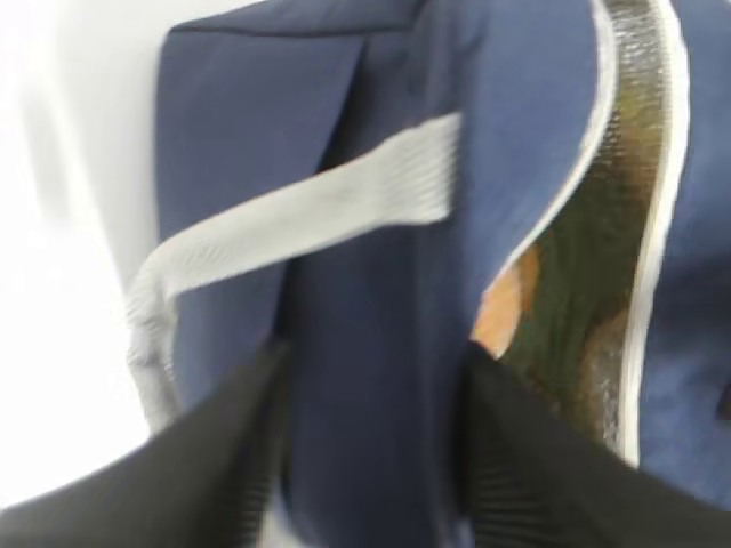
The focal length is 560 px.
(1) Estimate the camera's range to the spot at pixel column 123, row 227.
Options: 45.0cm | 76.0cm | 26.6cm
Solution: 26.6cm
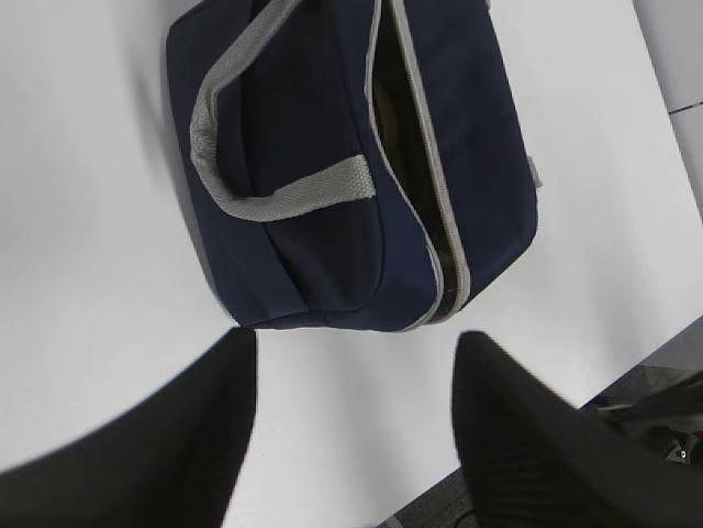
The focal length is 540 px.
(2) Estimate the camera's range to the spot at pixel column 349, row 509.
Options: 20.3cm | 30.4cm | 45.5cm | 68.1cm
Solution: 45.5cm
